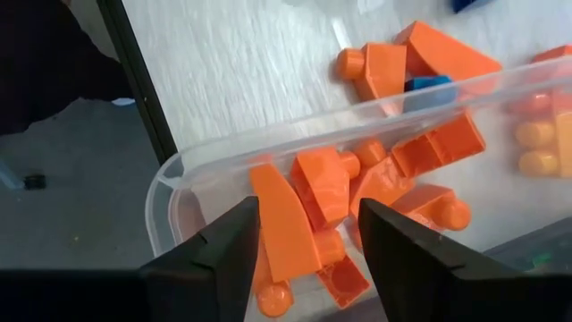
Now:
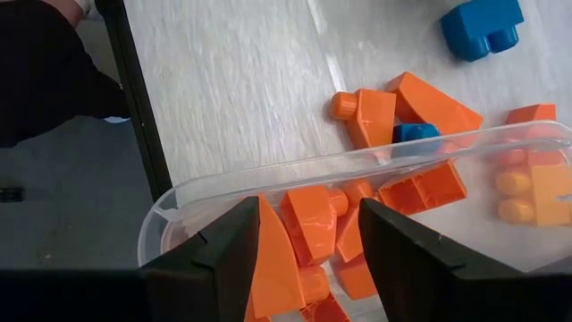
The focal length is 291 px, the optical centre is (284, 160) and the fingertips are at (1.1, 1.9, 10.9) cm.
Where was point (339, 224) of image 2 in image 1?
[352, 187]
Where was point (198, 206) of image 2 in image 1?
[205, 172]
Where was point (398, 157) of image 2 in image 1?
[409, 112]
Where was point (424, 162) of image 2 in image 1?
[437, 114]
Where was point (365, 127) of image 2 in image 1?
[374, 84]
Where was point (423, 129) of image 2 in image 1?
[436, 82]
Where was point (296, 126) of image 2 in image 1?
[301, 89]
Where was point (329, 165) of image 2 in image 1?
[336, 122]
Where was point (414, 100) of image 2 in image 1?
[426, 51]
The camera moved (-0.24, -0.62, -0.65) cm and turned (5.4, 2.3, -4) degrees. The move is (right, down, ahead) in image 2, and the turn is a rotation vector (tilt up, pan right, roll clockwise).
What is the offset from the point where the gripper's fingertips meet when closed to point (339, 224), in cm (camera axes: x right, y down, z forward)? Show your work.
Same point in image 1: (352, 187)
Lens distortion: small
Corrected for the turn = (352, 187) rotated by (-5.4, -2.3, 4) degrees = (338, 219)
Disparity in y = 219 - 224 = -5 px, too small to triangulate
Depth by eye ≈ 26.6 cm
Right of the camera = (x - centre x) · depth / focal length = (339 - 284) · 26.6 / 291 = 5.0 cm
Down from the camera = (y - centre y) · depth / focal length = (224 - 160) · 26.6 / 291 = 5.9 cm
Offset = (right, down, depth) - fingertips = (5.0, 5.9, 26.6) - (1.1, 1.9, 10.9) = (3.9, 4.0, 15.7) cm
Between the fingers? no
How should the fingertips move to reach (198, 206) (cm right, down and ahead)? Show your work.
Same point in image 1: (205, 172)
Lens distortion: small
Corrected for the turn = (205, 172) rotated by (-5.4, -2.3, 4) degrees = (190, 194)
Disparity in y = 194 - 206 = -12 px
Pixels from centre = 194 - 160 = 34 px
Depth = (focal length · move down - pixels from centre · move ahead) / disparity = (291 · (-0.62) - 34 · (-0.65)) / (-12) = (-180.42 - (-22.1)) / (-12) = -158.32 / (-12) = 13.2 cm
Right of the camera = (x - centre x) · depth / focal length = (198 - 284) · 13.2 / 291 = -3.9 cm
Down from the camera = (y - centre y) · depth / focal length = (206 - 160) · 13.2 / 291 = 2.1 cm
Offset = (right, down, depth) - fingertips = (-3.9, 2.1, 13.2) - (1.1, 1.9, 10.9) = (-5.0, 0.2, 2.3) cm
Between the fingers? no
